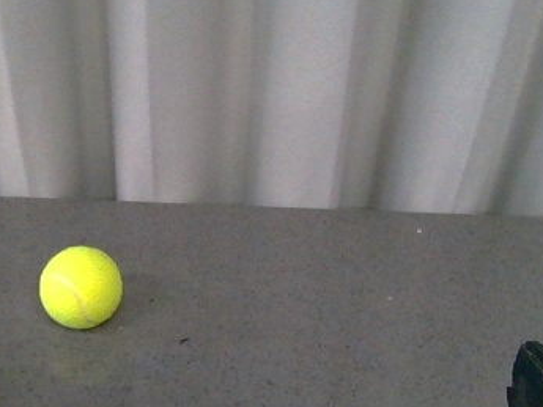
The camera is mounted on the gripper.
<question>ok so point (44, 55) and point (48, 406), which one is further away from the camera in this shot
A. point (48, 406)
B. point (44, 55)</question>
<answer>B</answer>
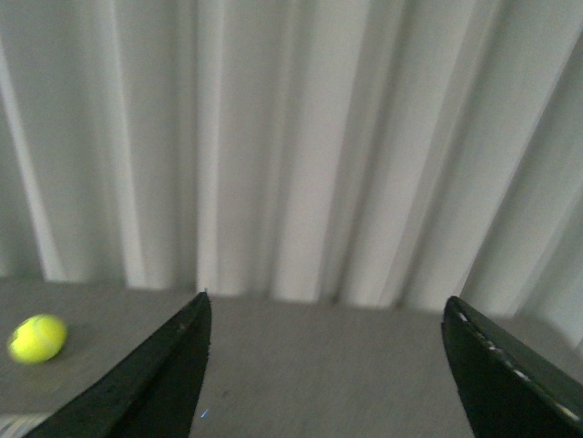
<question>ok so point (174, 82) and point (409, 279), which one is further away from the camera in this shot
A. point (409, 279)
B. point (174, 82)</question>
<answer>A</answer>
